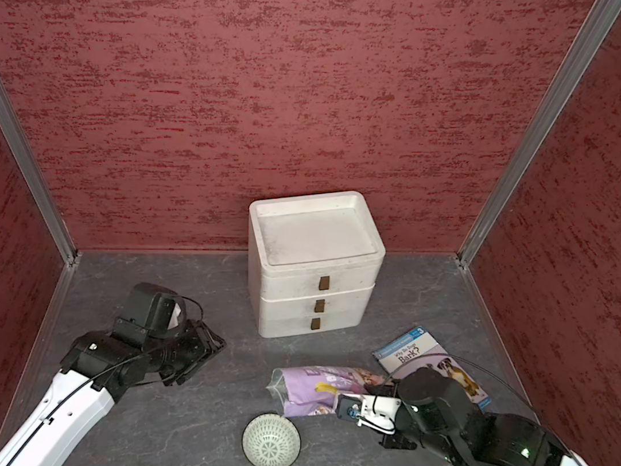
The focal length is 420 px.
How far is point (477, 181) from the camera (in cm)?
108.1
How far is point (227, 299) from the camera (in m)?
1.126
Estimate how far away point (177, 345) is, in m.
0.625
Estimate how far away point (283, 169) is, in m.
1.042
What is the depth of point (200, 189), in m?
1.092
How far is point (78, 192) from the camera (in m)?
1.105
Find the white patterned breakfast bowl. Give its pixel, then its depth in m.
(271, 442), 0.870 m
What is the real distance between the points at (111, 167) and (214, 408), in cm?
64.3
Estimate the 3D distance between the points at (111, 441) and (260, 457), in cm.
31.9
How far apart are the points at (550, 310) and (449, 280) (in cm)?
28.8
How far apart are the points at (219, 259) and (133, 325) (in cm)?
68.9
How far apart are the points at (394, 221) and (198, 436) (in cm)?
78.1
